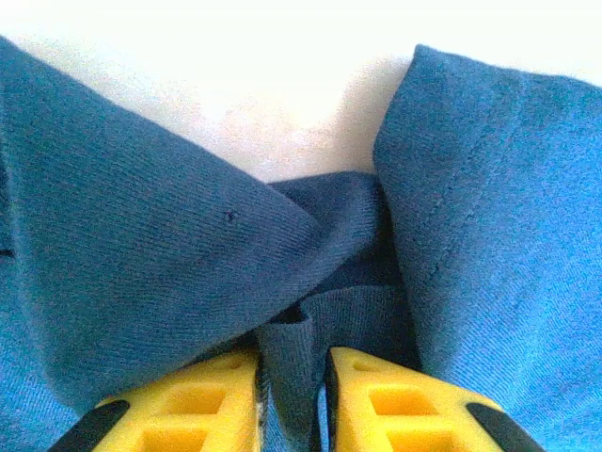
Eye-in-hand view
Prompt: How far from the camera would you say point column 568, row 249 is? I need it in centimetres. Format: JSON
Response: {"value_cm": 8.1}

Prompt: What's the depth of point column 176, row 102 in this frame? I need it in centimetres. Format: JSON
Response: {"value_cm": 7.8}

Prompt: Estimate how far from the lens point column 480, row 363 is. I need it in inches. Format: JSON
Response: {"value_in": 3.0}

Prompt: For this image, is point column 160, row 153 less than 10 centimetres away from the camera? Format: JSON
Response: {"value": true}

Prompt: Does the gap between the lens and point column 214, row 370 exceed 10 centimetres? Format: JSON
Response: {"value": false}

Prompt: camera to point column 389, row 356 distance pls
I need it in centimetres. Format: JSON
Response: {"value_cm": 9.0}

